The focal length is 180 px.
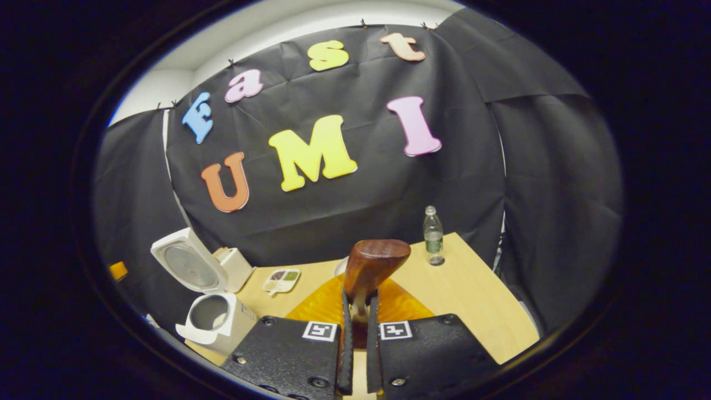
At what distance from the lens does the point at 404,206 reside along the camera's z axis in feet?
2.458

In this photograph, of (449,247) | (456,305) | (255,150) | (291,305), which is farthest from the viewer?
(255,150)

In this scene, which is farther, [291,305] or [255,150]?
[255,150]

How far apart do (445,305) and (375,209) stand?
0.509 metres

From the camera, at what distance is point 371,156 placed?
28.02 inches

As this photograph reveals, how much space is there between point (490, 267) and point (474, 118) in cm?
99.7

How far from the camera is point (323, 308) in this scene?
86 millimetres

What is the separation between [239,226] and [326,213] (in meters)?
0.486

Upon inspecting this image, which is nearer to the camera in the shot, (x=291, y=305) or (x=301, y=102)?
(x=291, y=305)

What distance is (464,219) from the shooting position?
2.487 ft

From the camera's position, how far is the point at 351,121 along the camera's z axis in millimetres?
689

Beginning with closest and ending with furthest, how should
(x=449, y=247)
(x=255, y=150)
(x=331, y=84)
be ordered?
(x=449, y=247) < (x=331, y=84) < (x=255, y=150)

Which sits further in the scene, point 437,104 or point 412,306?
point 437,104

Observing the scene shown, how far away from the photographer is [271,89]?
2.074 ft

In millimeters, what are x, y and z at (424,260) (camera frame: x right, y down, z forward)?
(237, 226, 565)

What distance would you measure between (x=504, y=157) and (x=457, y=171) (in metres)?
0.300

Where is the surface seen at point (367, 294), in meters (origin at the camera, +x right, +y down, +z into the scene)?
(0.007, 0.063, 0.096)

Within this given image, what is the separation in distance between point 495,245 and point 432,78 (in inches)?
42.54

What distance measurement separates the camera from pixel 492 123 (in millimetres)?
617

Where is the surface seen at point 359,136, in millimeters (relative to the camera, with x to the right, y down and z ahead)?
(12, -318, 700)

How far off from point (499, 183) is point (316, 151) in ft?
2.980

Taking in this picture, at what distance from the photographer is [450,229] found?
2.538ft

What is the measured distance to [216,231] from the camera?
0.781 metres
